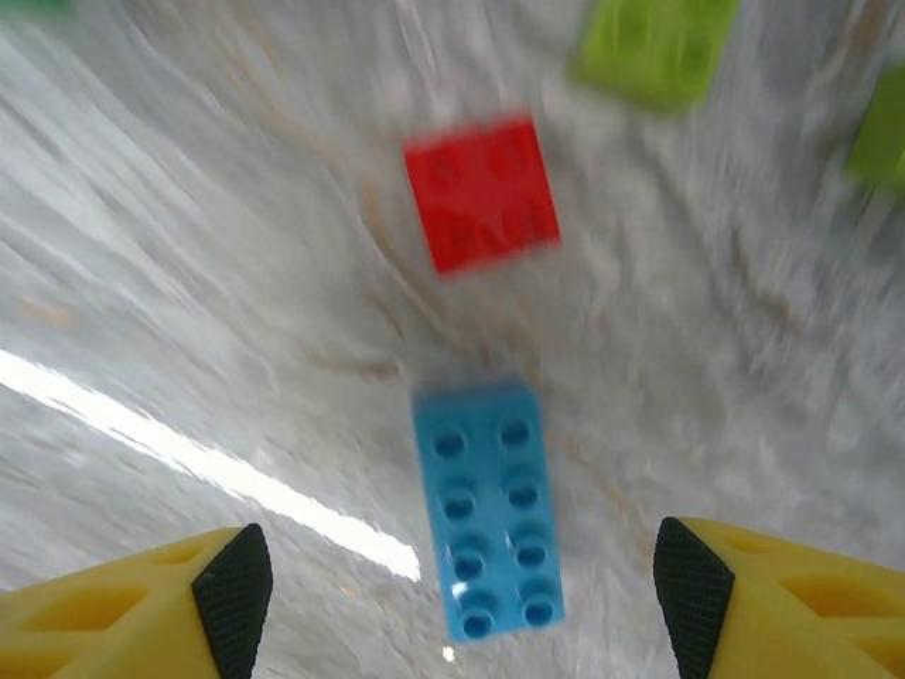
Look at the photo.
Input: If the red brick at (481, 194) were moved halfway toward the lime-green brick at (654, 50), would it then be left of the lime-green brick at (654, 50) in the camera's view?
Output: Yes
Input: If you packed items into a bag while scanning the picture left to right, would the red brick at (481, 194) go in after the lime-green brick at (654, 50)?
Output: No
